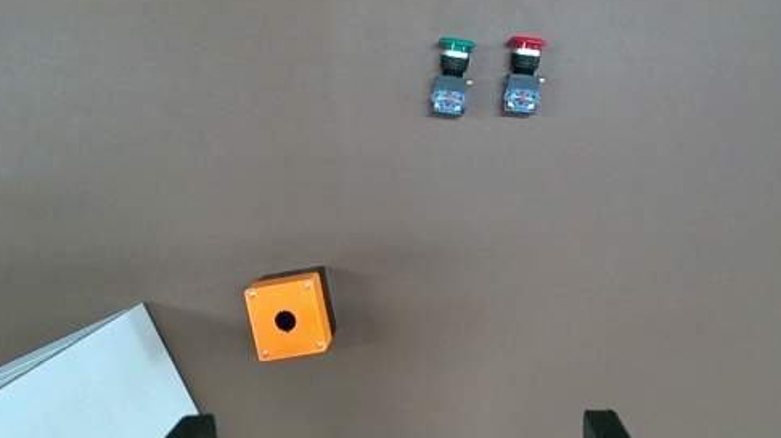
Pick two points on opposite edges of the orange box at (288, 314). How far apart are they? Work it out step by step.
Actual size ≈ 8.1 cm
Edge pixels: (251, 322), (330, 307)
Apparent size = √((330 − 251)² + (322 − 307)²) = 80 px
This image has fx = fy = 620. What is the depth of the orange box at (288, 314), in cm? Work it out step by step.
Distance = focal length × actual size ÷ apparent size = 620 × 8.1 ÷ 80 = 62.8 cm
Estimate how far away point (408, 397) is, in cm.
71.3
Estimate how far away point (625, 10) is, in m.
0.66
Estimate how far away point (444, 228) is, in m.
0.69
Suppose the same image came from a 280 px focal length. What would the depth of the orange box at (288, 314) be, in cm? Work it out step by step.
Distance = focal length × actual size ÷ apparent size = 280 × 8.1 ÷ 80 = 28.4 cm
